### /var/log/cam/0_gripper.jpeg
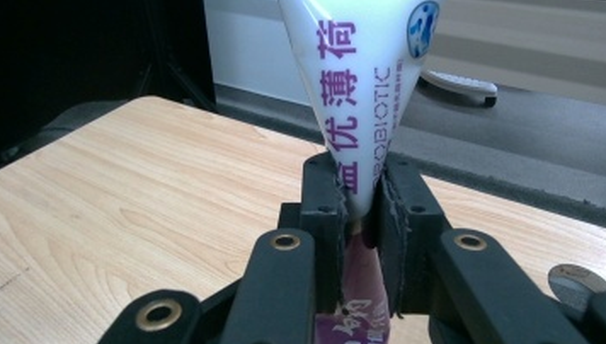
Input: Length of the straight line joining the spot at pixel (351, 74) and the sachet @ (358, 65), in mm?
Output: 2
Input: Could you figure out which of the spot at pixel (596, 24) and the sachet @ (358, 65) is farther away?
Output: spot at pixel (596, 24)
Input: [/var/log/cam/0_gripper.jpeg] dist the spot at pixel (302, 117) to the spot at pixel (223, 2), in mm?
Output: 548
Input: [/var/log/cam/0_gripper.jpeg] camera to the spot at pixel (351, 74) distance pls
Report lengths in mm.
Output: 74
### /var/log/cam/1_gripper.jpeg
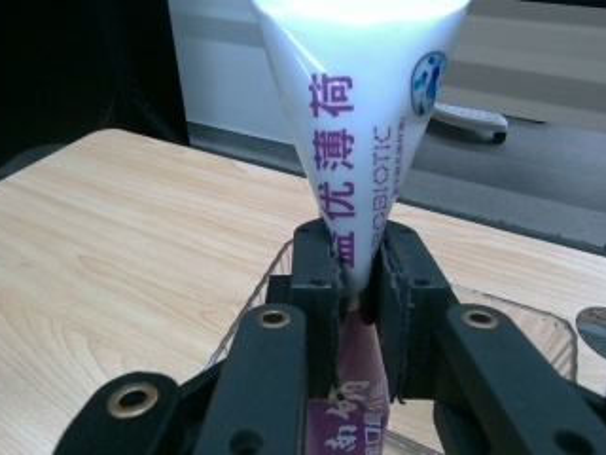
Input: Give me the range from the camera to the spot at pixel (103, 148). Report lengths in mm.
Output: 470
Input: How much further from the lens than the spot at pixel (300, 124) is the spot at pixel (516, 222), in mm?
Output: 1226
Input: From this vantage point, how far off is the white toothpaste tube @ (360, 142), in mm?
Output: 74
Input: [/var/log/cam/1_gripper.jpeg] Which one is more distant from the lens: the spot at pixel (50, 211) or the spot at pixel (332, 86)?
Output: spot at pixel (50, 211)
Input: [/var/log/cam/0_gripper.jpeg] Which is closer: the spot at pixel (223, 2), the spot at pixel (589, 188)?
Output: spot at pixel (589, 188)
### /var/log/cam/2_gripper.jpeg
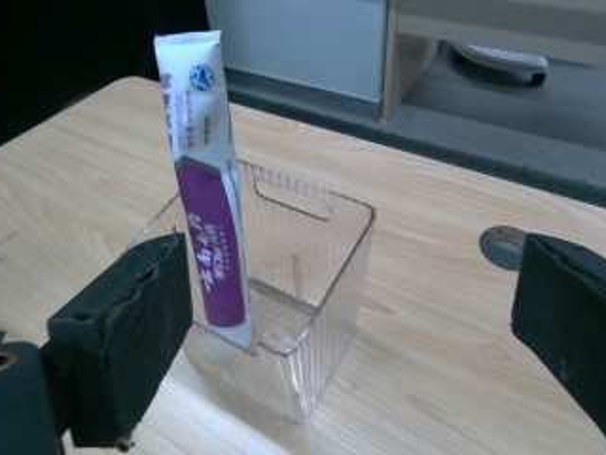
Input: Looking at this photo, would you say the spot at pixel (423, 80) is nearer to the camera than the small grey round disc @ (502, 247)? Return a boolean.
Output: False
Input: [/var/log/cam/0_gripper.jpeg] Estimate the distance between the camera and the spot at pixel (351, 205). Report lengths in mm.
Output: 91
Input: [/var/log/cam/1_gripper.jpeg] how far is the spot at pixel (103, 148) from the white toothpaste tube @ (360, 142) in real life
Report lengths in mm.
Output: 466
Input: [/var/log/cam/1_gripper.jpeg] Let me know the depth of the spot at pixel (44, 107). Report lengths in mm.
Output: 1308
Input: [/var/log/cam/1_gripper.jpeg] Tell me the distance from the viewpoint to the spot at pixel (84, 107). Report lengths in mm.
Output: 1398
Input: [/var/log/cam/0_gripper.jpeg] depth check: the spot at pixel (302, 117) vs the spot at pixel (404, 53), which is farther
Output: spot at pixel (302, 117)
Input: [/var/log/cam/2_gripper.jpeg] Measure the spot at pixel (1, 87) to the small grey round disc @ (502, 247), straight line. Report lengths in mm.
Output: 1458
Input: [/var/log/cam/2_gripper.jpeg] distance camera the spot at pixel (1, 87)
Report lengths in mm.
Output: 1242
